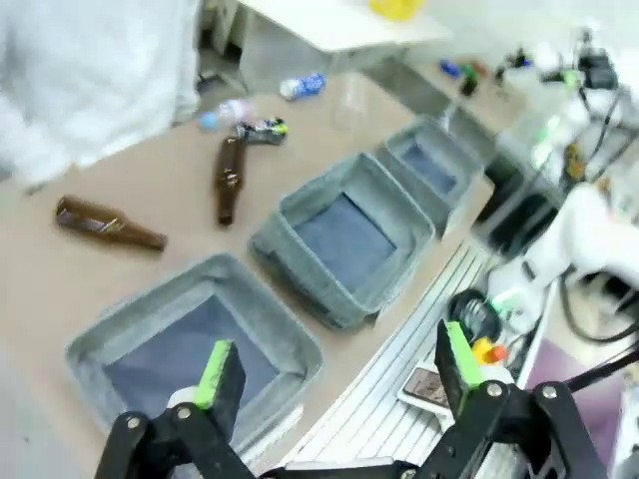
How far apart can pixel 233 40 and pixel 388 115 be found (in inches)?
76.42

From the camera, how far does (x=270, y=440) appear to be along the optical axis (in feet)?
1.296

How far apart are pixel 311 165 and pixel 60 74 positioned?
52.7 cm

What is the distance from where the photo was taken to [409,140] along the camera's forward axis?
932 millimetres

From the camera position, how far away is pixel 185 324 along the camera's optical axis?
488mm

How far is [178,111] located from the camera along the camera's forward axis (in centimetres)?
83.4

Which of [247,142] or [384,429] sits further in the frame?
[247,142]

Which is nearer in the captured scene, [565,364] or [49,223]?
[49,223]

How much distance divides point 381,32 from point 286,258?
1388mm

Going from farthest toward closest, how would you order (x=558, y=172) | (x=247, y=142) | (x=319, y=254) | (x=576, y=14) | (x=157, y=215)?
(x=576, y=14)
(x=558, y=172)
(x=247, y=142)
(x=319, y=254)
(x=157, y=215)

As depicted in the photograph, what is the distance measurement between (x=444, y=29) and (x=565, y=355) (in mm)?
2297

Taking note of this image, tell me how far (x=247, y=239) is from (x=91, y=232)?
0.852 feet

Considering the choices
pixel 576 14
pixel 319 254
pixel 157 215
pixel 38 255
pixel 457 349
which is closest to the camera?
pixel 457 349

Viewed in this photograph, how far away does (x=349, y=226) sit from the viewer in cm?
69.8

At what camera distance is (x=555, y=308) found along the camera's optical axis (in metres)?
0.947

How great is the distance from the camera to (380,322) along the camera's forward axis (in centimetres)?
61.9

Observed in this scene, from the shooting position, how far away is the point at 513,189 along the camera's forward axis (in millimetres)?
1823

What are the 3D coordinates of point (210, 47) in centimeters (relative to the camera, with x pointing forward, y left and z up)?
(234.7, 81.7, 148.0)

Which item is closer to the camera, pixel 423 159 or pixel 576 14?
pixel 423 159

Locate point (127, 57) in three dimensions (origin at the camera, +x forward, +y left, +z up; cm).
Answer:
(52.1, 34.3, 33.5)

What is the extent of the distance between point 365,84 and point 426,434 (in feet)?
3.201

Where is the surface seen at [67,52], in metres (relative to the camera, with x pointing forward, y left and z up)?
(0.414, 0.400, 0.306)

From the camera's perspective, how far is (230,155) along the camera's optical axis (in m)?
0.626
